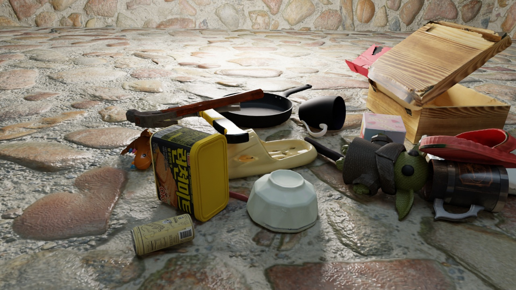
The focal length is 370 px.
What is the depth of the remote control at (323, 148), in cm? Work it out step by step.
Edge pixels: (304, 137), (343, 157)
True span across the view: about 9.1 cm
Span in pixels = sqrt((343 - 304)^2 + (157 - 137)^2) = 44 px
Depth = focal length * true span / span in pixels = 370 * 9.1 / 44 = 76.5 cm
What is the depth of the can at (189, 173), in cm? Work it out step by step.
Edge pixels: (195, 129), (195, 218)
True span across the view: about 14.2 cm
Span in pixels = 218 - 129 = 89 px
Depth = focal length * true span / span in pixels = 370 * 14.2 / 89 = 59.0 cm
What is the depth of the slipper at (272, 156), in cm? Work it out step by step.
Edge pixels: (227, 164), (317, 151)
True span across the view: about 17.9 cm
Span in pixels = sqrt((317 - 227)^2 + (164 - 151)^2) = 91 px
Depth = focal length * true span / span in pixels = 370 * 17.9 / 91 = 72.8 cm
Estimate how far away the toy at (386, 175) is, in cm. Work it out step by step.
Edge pixels: (344, 145), (418, 191)
True span across the view: about 15.3 cm
Span in pixels = sqrt((418 - 344)^2 + (191 - 145)^2) = 87 px
Depth = focal length * true span / span in pixels = 370 * 15.3 / 87 = 65.1 cm
